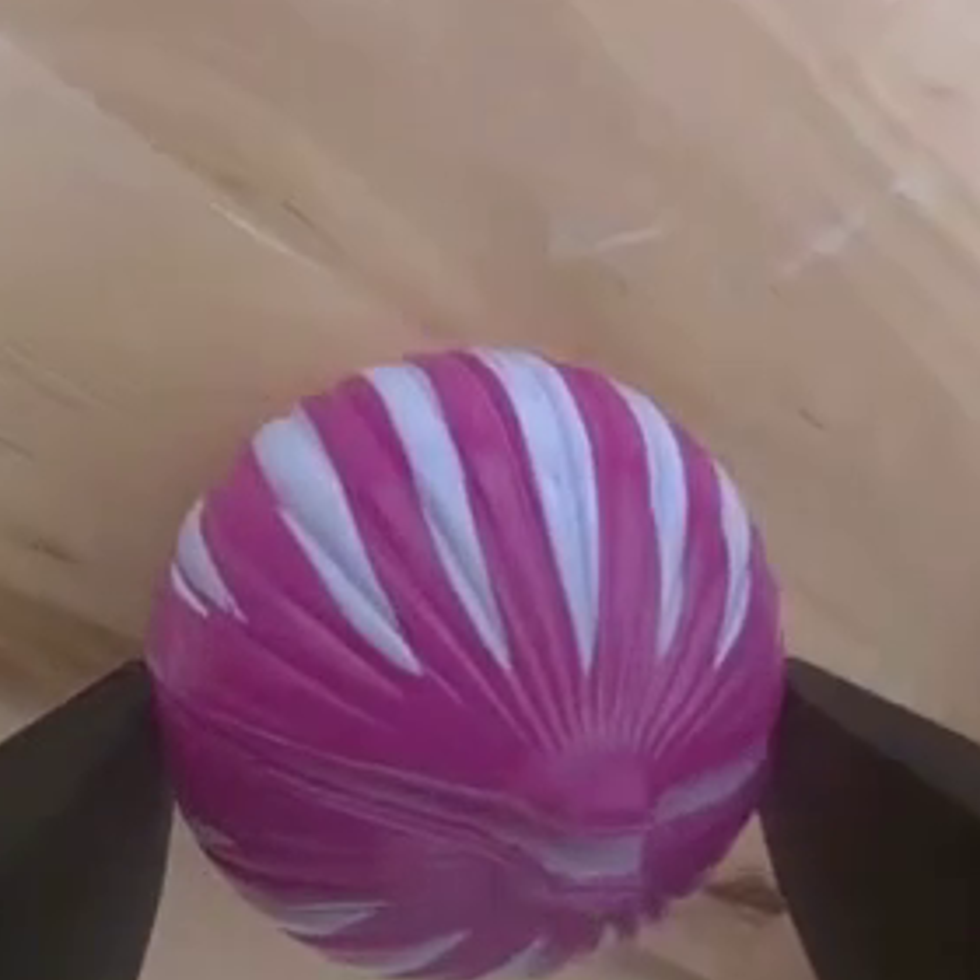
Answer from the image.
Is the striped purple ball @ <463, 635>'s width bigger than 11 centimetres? no
